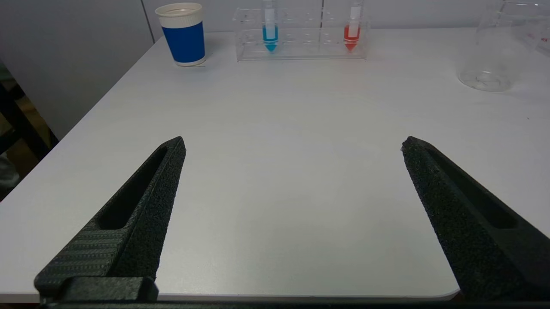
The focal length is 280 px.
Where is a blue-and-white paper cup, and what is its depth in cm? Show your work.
Position in the image: (180, 15)
Opposite edges: (165, 35), (203, 33)
Span in the image = √((203 − 165)² + (35 − 33)²) = 38 px
Real span ≈ 6.5 cm
Depth = focal length × real span / span in the image = 280 × 6.5 / 38 = 47.9 cm
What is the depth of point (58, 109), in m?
0.836
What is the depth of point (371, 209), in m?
0.254
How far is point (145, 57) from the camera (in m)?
0.553
